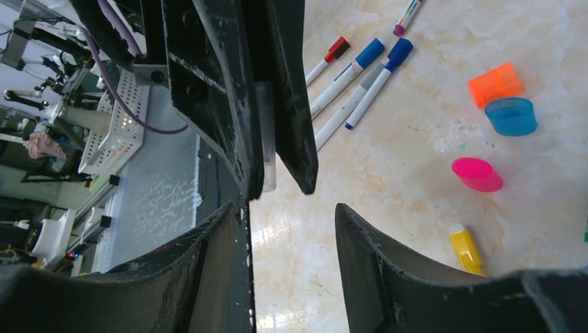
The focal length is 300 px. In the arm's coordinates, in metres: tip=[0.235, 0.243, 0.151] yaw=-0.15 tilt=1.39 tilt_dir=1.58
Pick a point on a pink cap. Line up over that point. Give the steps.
Pink cap: pixel (477, 174)
Going straight down, the gripper lands at: (402, 252)
Offset right in the picture ≈ 0.071 m
Offset up in the picture ≈ 0.036 m
Picture right, in the arm's axes = (cos(yaw), sin(yaw)) = (cos(-0.15), sin(-0.15)) = (0.989, -0.149)
Picture up, in the arm's axes = (-sin(yaw), cos(yaw)) = (0.149, 0.989)
Move = offset right × picture right + offset up × picture up = 0.071 × (0.989, -0.149) + 0.036 × (0.149, 0.989) = (0.076, 0.025) m
Target = tip + move = (0.235, 0.243) + (0.076, 0.025) = (0.311, 0.268) m
Length of the move = √(0.076² + 0.025²) = 0.080 m
Lined up before the move (within 0.02 m)? 0.080 ≥ 0.02, so no
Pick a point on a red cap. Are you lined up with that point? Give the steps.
Red cap: pixel (338, 48)
Going straight down, the gripper lands at: (402, 252)
Offset right in the picture ≈ -0.033 m
Offset up in the picture ≈ 0.244 m
Picture right, in the arm's axes = (cos(yaw), sin(yaw)) = (cos(-0.15), sin(-0.15)) = (0.989, -0.149)
Picture up, in the arm's axes = (-sin(yaw), cos(yaw)) = (0.149, 0.989)
Move = offset right × picture right + offset up × picture up = -0.033 × (0.989, -0.149) + 0.244 × (0.149, 0.989) = (0.004, 0.246) m
Target = tip + move = (0.235, 0.243) + (0.004, 0.246) = (0.239, 0.489) m
Length of the move = √(0.004² + 0.246²) = 0.246 m
Lined up (within 0.02 m)? 0.246 ≥ 0.02, so no
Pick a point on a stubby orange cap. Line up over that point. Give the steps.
Stubby orange cap: pixel (496, 83)
Going straight down, the gripper lands at: (402, 252)
Offset right in the picture ≈ 0.099 m
Offset up in the picture ≈ 0.108 m
Picture right, in the arm's axes = (cos(yaw), sin(yaw)) = (cos(-0.15), sin(-0.15)) = (0.989, -0.149)
Picture up, in the arm's axes = (-sin(yaw), cos(yaw)) = (0.149, 0.989)
Move = offset right × picture right + offset up × picture up = 0.099 × (0.989, -0.149) + 0.108 × (0.149, 0.989) = (0.114, 0.092) m
Target = tip + move = (0.235, 0.243) + (0.114, 0.092) = (0.349, 0.335) m
Length of the move = √(0.114² + 0.092²) = 0.146 m
Lined up before the move (within 0.02 m)? 0.146 ≥ 0.02, so no
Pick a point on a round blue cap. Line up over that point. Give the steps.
Round blue cap: pixel (509, 116)
Going straight down, the gripper lands at: (402, 252)
Offset right in the picture ≈ 0.100 m
Offset up in the picture ≈ 0.071 m
Picture right, in the arm's axes = (cos(yaw), sin(yaw)) = (cos(-0.15), sin(-0.15)) = (0.989, -0.149)
Picture up, in the arm's axes = (-sin(yaw), cos(yaw)) = (0.149, 0.989)
Move = offset right × picture right + offset up × picture up = 0.100 × (0.989, -0.149) + 0.071 × (0.149, 0.989) = (0.109, 0.055) m
Target = tip + move = (0.235, 0.243) + (0.109, 0.055) = (0.344, 0.298) m
Length of the move = √(0.109² + 0.055²) = 0.122 m
Lined up before the move (within 0.02 m)? 0.122 ≥ 0.02, so no
